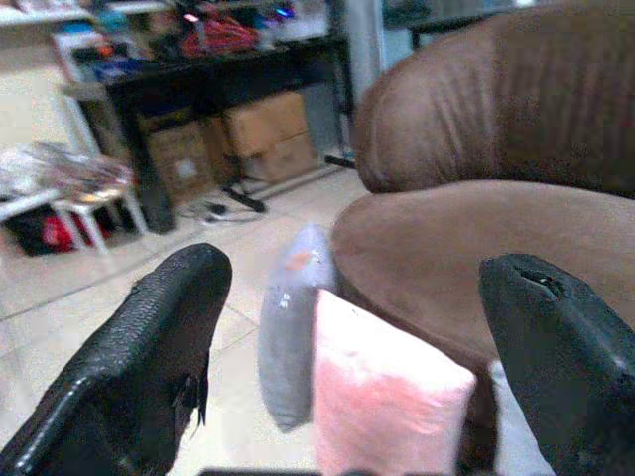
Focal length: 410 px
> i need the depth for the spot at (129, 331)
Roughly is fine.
6 cm
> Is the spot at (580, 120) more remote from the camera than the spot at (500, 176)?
no
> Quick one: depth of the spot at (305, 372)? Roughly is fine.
78 cm
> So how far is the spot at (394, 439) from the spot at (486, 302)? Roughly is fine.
49 cm
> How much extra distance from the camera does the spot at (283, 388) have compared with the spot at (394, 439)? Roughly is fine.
30 cm
